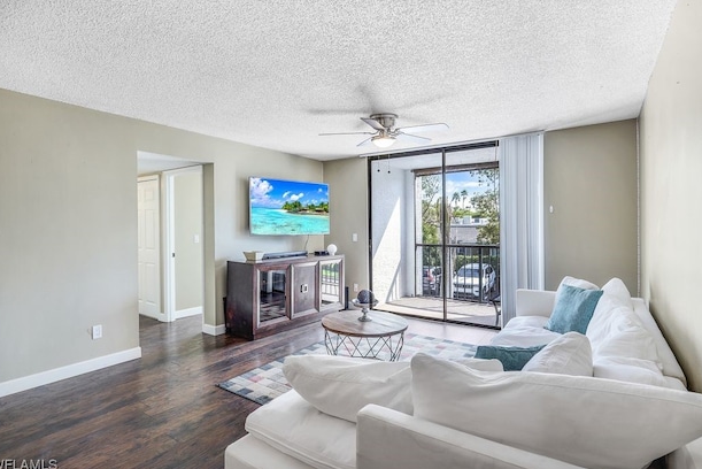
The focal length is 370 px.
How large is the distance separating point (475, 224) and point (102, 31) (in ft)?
16.0

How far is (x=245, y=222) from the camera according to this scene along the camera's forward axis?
474cm

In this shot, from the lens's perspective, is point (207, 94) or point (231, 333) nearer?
point (207, 94)

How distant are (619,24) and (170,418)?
353cm

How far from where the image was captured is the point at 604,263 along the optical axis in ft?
12.7

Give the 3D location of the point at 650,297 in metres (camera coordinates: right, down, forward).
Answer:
(2.26, 0.47, 2.81)

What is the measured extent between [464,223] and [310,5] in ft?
14.4

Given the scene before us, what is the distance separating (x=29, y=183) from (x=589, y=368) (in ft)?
12.7

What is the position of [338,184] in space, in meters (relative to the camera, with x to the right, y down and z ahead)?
(-0.20, -0.79, 5.83)

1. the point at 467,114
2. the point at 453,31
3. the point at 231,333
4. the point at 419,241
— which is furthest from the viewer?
the point at 419,241

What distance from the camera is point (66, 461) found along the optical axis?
200 centimetres

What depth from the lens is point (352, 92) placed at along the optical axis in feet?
9.49

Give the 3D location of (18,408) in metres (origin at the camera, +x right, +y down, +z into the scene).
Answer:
(-2.35, 1.23, 2.57)

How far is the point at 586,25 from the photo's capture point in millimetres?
1961

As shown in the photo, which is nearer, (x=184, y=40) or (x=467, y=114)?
(x=184, y=40)

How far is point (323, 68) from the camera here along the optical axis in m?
2.45

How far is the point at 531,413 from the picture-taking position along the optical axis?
0.95 m

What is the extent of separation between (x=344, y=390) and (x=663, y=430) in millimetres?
829

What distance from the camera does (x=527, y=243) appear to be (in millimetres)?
4261

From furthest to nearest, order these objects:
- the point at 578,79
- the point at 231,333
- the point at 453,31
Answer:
the point at 231,333 > the point at 578,79 > the point at 453,31

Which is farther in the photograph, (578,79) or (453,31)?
(578,79)

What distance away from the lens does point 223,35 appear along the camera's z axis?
2.01m

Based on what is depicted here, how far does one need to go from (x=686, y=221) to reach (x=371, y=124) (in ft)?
7.47
